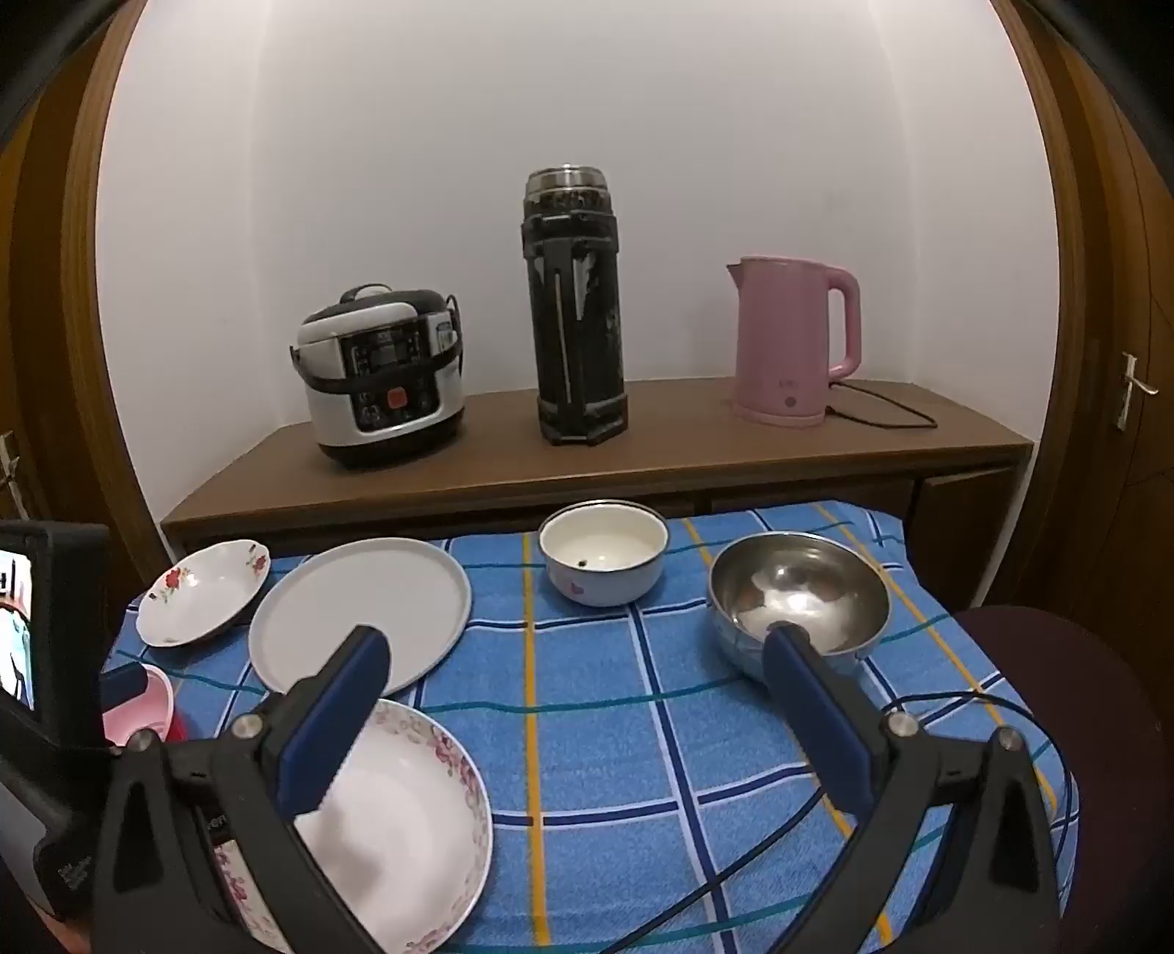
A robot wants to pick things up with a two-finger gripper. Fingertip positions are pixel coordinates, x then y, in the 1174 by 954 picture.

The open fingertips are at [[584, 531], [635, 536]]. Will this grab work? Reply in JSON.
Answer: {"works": false, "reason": "too_narrow"}

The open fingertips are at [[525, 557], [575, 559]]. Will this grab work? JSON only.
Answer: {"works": true}

